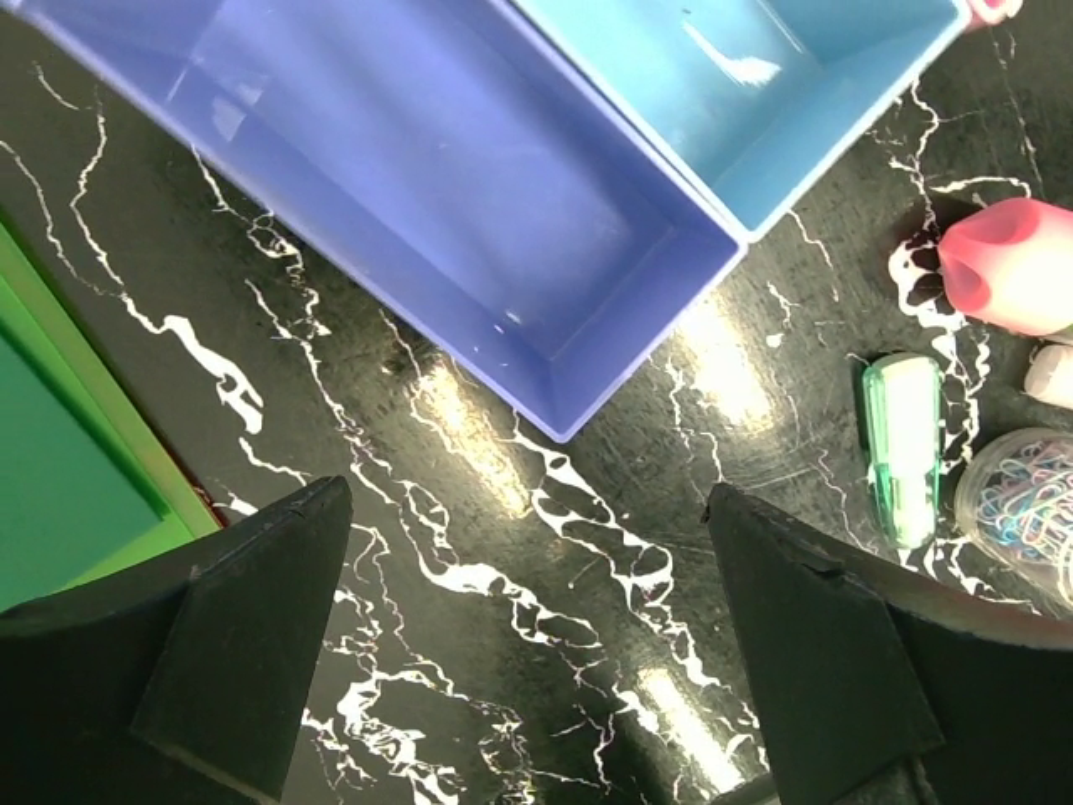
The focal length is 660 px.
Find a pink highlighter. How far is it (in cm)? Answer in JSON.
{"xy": [1008, 255], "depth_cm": 21.2}
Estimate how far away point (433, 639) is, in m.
0.286
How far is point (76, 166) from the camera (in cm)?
22.1
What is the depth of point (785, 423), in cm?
26.5
